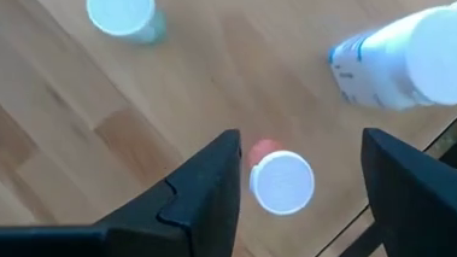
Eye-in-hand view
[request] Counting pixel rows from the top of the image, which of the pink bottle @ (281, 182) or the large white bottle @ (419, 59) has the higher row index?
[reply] The pink bottle
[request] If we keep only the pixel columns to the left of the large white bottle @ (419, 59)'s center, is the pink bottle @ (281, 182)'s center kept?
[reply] Yes
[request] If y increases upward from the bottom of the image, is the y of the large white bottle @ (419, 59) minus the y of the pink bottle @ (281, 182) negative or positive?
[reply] Positive
